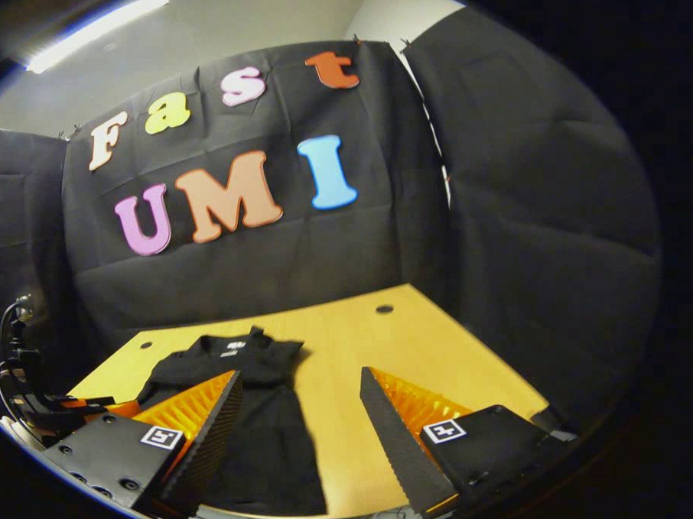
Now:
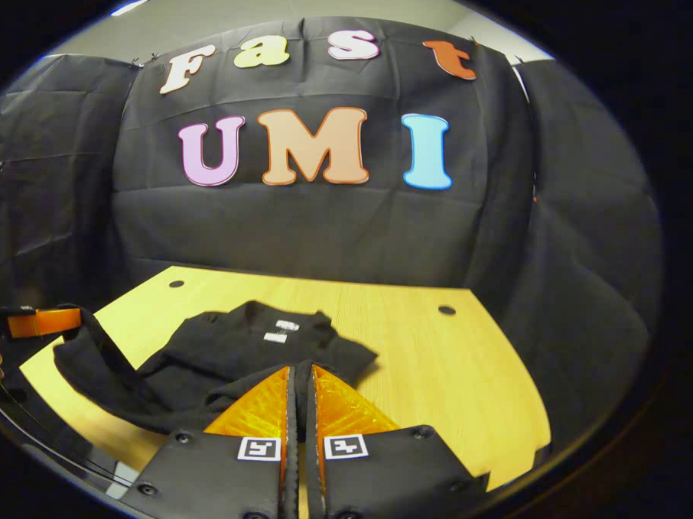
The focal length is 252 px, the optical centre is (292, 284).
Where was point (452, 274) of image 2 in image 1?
[386, 276]
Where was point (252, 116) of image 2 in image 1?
[171, 182]
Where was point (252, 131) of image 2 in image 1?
[173, 197]
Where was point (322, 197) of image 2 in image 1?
[248, 241]
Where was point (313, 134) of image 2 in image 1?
[225, 186]
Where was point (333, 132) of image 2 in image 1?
[240, 180]
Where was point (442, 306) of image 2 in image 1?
[380, 306]
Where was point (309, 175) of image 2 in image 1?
[231, 225]
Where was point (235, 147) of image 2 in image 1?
[164, 214]
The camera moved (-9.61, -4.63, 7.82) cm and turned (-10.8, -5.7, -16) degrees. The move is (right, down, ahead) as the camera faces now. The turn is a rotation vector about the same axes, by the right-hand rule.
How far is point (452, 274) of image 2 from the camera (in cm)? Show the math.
Match in image 1: (386, 276)
Lens distortion: too large to triangulate
Depth ~ 77.4 cm
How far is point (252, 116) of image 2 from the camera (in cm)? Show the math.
Match in image 1: (171, 182)
Lens distortion: too large to triangulate
Depth ~ 67.4 cm
